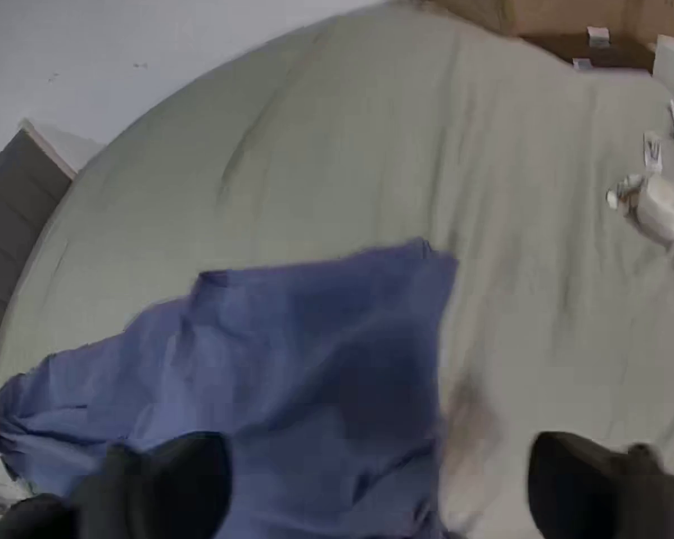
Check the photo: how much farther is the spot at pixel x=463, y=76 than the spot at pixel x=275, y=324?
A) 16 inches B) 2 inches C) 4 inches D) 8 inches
C) 4 inches
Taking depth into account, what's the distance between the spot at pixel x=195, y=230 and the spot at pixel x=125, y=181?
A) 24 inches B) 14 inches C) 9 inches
B) 14 inches
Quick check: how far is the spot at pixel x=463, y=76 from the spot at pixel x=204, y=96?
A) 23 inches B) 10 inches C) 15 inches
A) 23 inches
